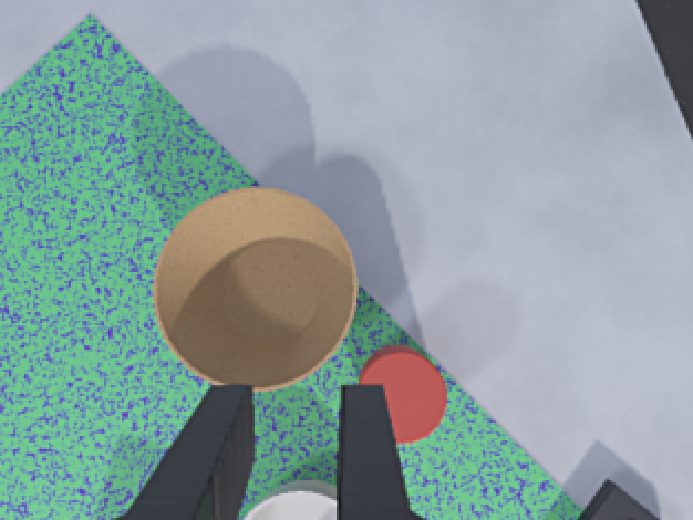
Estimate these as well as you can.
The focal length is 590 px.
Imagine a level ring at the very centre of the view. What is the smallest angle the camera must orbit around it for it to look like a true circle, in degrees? 6
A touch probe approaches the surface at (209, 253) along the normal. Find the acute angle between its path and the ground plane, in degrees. 26
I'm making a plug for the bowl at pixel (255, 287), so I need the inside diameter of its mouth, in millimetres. 81
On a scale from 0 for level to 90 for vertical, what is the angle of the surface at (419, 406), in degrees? 0
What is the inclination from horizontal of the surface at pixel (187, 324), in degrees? 65
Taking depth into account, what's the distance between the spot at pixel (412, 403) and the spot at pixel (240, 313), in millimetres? 96
